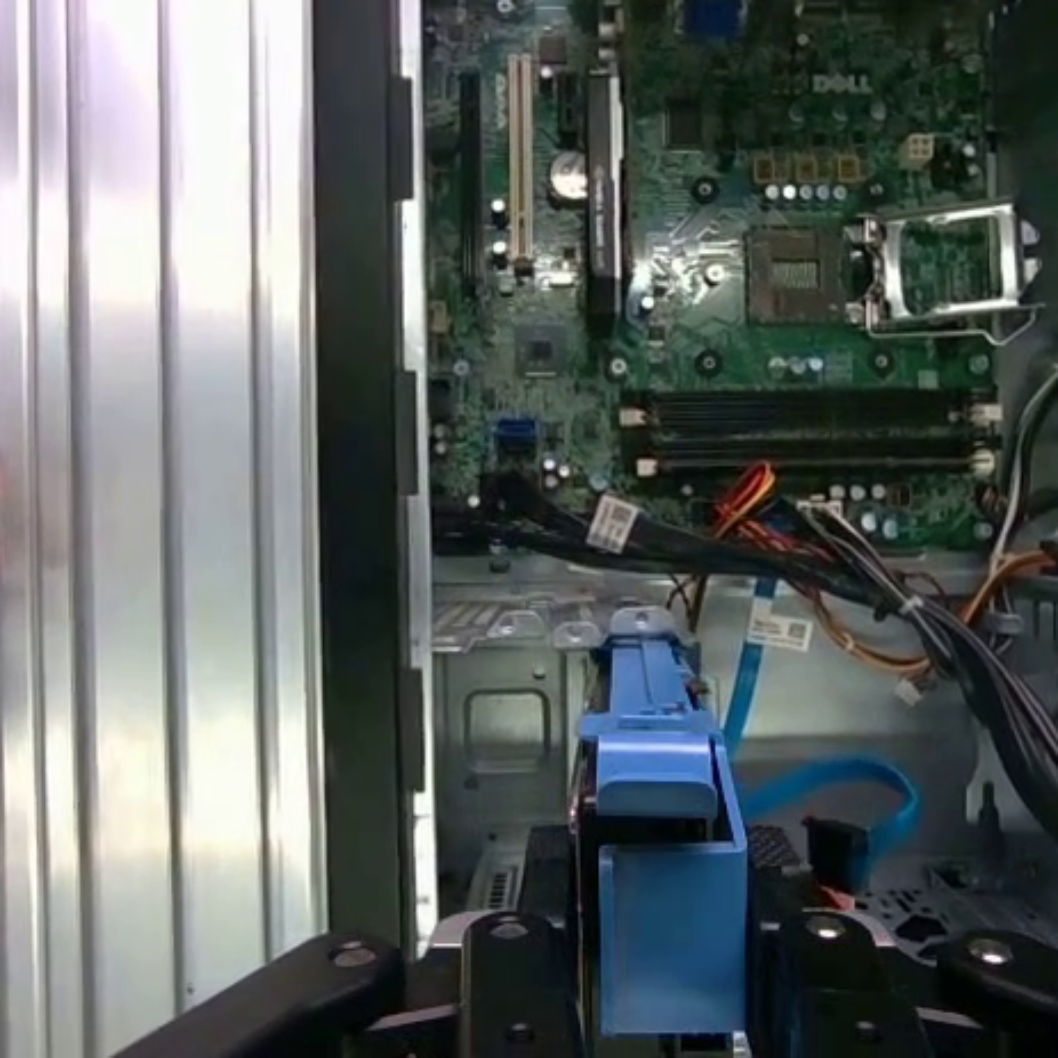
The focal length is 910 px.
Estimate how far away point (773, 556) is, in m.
0.32
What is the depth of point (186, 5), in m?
0.40
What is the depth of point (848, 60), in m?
0.39
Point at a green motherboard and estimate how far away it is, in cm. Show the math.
Location: (652, 339)
Opposite edges: (711, 37), (711, 503)
Size in pixels = 503 - 37 = 466 px
Actual size ≈ 20.1 cm
Depth = focal length * actual size / size in pixels = 910 * 20.1 / 466 = 39.3 cm
